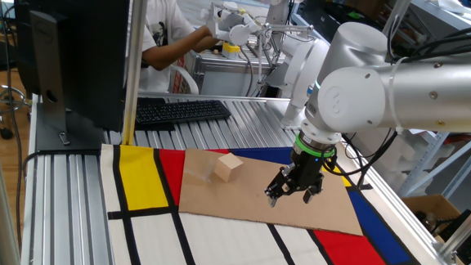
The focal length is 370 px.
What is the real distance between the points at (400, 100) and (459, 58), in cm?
8.0
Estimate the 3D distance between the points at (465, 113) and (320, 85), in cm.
21.4
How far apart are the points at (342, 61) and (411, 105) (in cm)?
22.2
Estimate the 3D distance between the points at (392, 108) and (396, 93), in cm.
2.0
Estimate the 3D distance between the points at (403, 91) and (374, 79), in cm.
4.7
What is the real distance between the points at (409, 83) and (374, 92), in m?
0.05
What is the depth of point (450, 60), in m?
0.43
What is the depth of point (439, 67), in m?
0.44
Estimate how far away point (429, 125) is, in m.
0.47
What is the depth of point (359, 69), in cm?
53.0
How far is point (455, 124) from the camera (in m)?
0.44
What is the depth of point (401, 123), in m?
0.49
